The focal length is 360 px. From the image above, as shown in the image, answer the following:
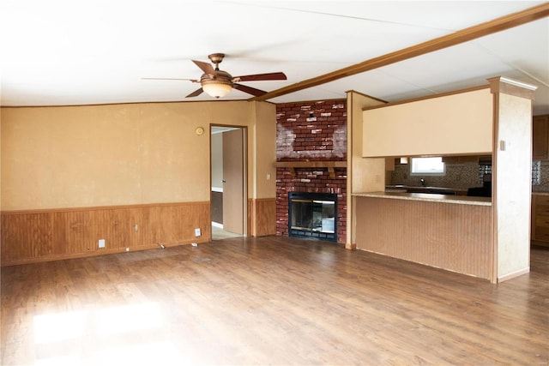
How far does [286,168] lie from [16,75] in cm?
424

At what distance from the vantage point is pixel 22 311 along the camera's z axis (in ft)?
10.2

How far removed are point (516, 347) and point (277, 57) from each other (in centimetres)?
315

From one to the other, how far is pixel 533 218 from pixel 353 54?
170 inches

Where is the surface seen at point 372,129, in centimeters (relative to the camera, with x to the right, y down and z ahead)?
(144, -78, 536)

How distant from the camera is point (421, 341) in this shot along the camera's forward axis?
2.53m

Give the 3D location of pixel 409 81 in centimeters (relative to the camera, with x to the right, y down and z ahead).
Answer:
(175, -132, 472)

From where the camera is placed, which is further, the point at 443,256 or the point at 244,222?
the point at 244,222

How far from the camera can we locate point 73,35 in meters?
2.62

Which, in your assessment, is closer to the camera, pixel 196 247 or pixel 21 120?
pixel 21 120

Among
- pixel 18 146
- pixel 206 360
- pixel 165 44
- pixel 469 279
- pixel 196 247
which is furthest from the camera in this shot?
pixel 196 247

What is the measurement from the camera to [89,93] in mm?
4465

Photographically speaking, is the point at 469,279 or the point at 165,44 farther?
the point at 469,279

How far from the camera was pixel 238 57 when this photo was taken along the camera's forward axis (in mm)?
3578

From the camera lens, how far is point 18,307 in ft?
10.5

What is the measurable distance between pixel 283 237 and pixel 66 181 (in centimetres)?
352

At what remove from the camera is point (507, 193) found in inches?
155

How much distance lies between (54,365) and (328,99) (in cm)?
504

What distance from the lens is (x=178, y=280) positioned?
3967mm

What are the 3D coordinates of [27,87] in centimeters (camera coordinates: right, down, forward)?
(-255, -100, 377)

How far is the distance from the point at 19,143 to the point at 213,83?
3071 mm

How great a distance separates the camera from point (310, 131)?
627cm

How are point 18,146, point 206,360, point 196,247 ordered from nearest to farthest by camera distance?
point 206,360
point 18,146
point 196,247
